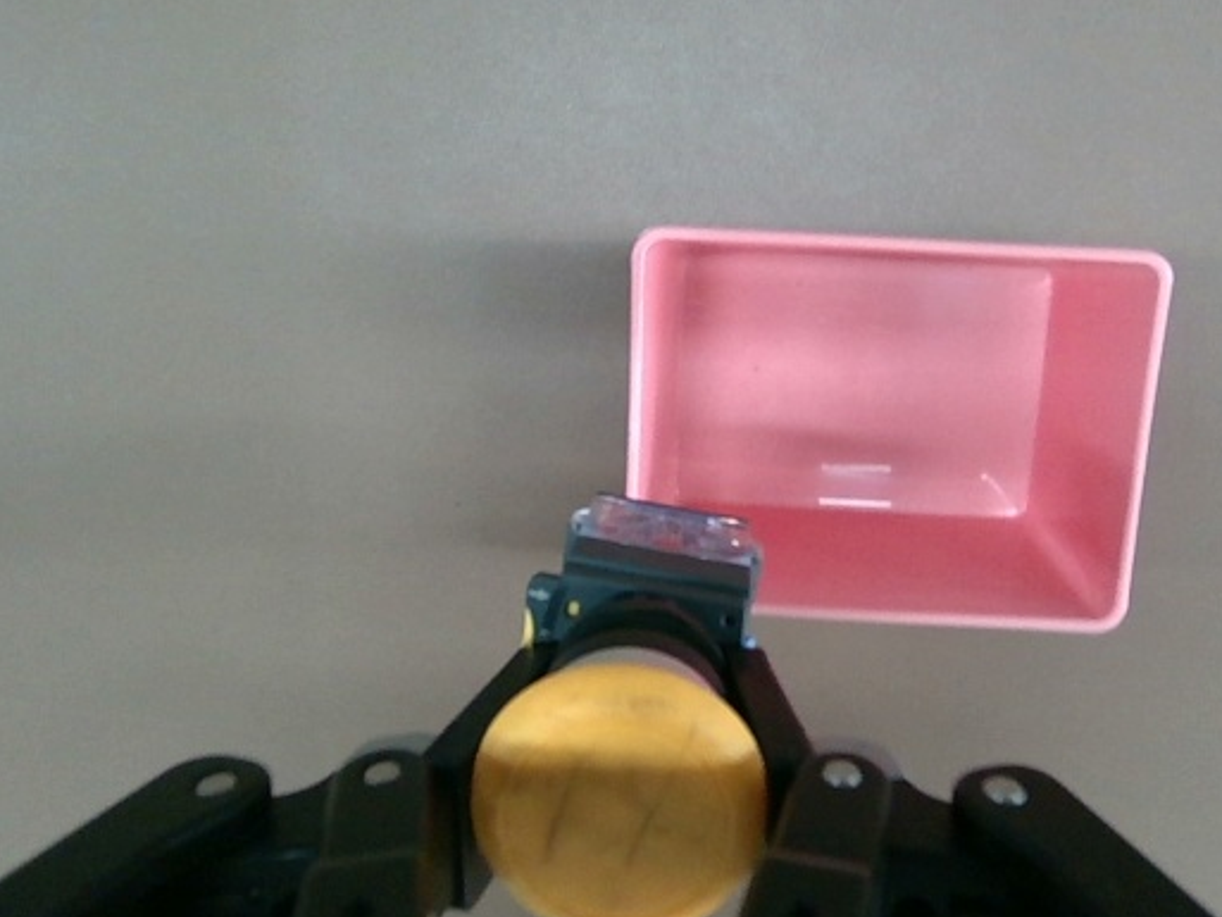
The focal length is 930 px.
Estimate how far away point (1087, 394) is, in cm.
28.4
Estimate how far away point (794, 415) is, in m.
0.325
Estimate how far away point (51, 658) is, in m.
0.355
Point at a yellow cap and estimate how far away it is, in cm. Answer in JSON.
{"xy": [618, 777], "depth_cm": 11.7}
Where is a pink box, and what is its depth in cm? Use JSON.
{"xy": [920, 410], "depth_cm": 32.3}
